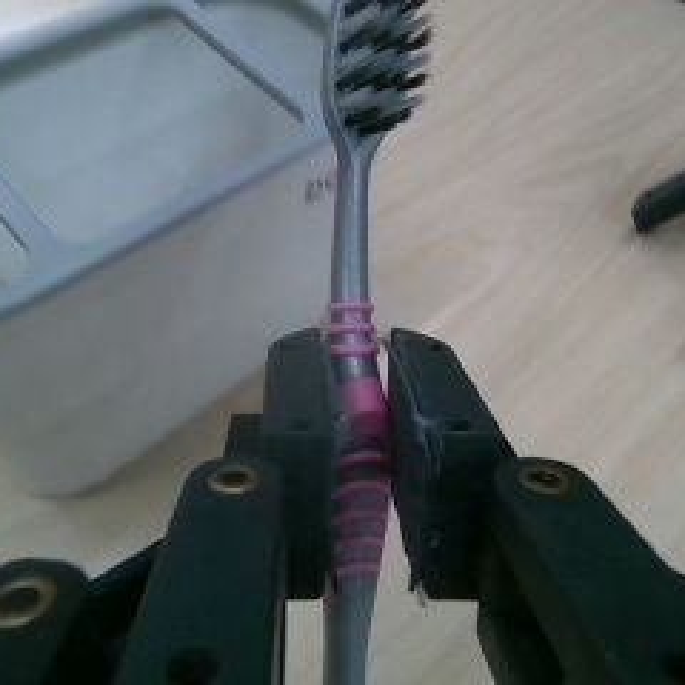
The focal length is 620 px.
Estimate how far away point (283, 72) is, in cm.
16.7
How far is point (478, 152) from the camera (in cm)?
33.2
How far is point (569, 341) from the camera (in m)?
0.27
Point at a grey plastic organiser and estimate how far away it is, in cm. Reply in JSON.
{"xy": [89, 278], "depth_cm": 13.0}
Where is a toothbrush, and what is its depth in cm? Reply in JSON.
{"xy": [378, 32], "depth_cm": 9.8}
